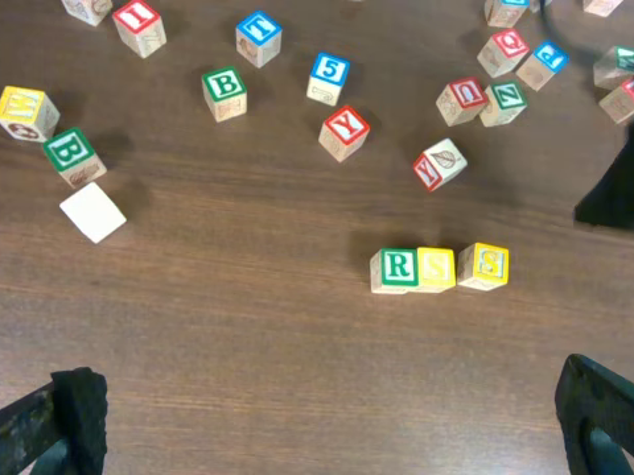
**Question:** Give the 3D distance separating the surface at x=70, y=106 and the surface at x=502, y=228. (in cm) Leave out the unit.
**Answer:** 40.2

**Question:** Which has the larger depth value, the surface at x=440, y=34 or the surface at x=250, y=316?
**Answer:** surface at x=440, y=34

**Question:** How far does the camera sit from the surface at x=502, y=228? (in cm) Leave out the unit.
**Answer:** 39.6

